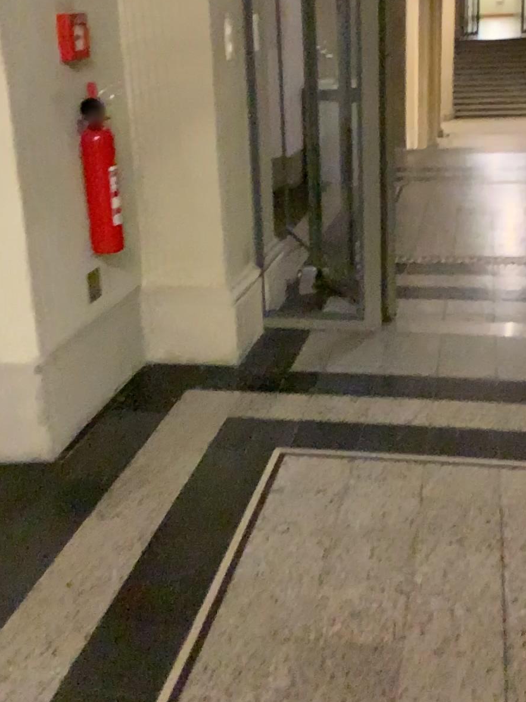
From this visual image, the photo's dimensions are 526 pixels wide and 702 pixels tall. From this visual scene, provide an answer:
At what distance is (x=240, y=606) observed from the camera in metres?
2.11

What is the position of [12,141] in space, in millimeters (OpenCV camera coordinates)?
(-674, -564, 2521)

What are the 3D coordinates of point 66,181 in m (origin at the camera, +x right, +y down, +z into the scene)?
(-0.60, -0.51, 2.84)

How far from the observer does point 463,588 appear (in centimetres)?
212

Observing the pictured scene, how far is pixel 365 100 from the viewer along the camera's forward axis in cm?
355

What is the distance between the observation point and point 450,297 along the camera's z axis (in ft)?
13.4

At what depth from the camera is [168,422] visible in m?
3.00

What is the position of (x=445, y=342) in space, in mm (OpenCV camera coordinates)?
(697, -34, 3587)

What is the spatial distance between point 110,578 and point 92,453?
2.22 feet

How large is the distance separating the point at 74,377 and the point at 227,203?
876 mm

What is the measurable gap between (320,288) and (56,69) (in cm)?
184

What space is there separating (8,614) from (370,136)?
2326mm

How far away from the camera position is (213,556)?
7.50ft

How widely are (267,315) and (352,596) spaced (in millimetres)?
2011

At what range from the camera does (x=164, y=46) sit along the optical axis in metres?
3.18

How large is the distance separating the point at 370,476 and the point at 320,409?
19.0 inches

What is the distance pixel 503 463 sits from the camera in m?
2.66

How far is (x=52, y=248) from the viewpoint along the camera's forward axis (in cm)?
278
